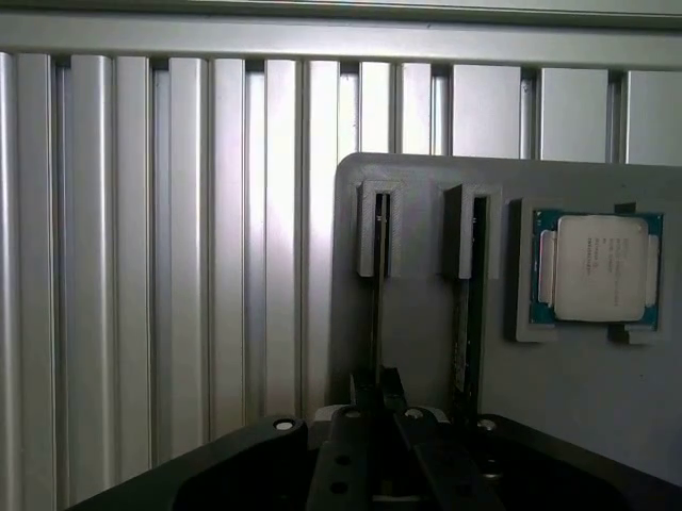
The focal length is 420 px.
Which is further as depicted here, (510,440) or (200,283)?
(200,283)

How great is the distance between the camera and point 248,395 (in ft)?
0.601

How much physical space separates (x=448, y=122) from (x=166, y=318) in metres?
0.149

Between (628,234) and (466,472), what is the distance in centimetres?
13.4

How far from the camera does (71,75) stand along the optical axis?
0.175 metres

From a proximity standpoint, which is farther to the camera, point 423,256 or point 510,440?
point 423,256

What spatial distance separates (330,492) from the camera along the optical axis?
75 millimetres

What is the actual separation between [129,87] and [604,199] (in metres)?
0.208

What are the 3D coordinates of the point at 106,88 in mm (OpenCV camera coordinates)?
(-99, -73, 176)

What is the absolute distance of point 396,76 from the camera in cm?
18.2

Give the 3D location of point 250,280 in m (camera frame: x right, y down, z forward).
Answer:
(-0.039, 0.009, 0.182)

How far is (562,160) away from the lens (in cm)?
18.3

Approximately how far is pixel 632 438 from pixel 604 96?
151mm

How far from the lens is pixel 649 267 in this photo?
16.7 cm

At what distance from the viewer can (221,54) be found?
17.8cm

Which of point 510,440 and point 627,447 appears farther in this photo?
point 627,447

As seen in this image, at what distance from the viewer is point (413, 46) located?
0.180 metres

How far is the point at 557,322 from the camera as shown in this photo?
178 mm

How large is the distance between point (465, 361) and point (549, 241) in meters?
0.058

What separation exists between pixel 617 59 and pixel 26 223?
267mm

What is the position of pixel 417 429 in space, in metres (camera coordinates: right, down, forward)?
(0.019, 0.041, 0.102)
